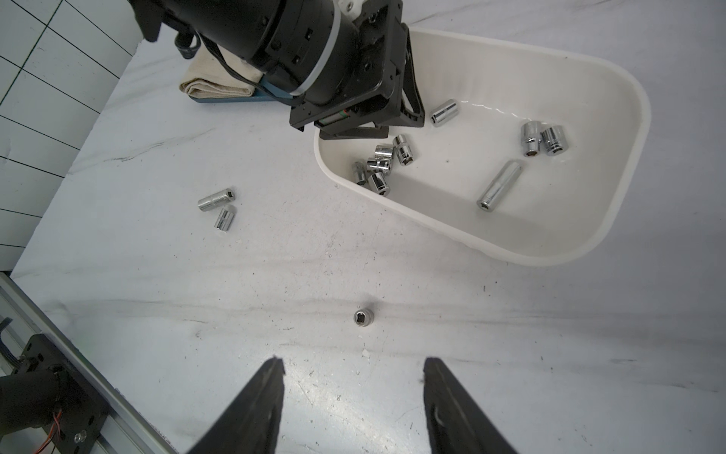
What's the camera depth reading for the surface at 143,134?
44.6 centimeters.
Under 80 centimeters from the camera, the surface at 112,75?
Yes.
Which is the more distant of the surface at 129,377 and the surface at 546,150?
The surface at 129,377.
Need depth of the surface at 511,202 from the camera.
24.7 centimeters.
